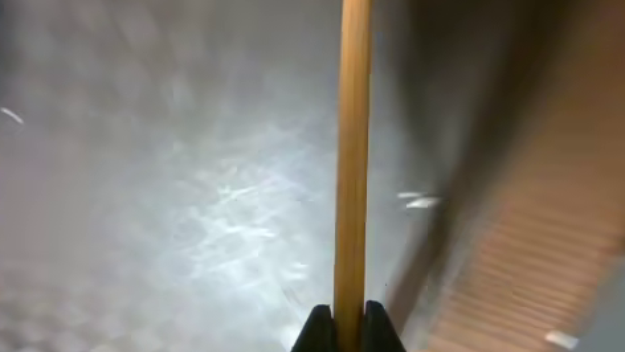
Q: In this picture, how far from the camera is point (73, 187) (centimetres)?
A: about 17.5 centimetres
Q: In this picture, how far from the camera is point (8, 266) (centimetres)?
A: about 19.3 centimetres
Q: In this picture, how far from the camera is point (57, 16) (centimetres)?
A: about 15.3 centimetres
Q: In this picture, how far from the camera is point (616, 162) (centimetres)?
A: about 14.1 centimetres
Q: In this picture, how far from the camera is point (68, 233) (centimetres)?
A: about 18.2 centimetres
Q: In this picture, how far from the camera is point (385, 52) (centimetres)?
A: about 14.0 centimetres
